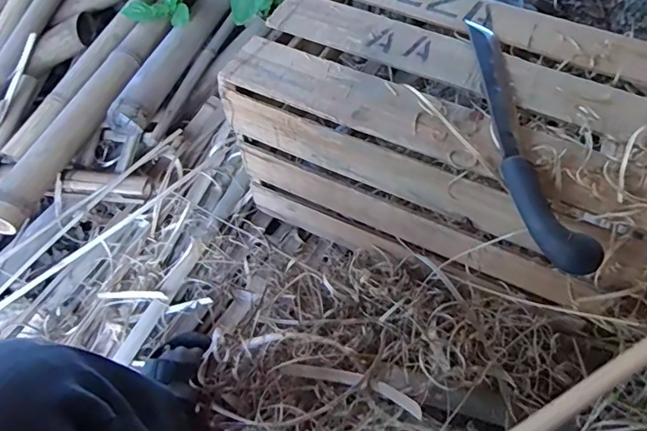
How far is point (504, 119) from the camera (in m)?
0.568
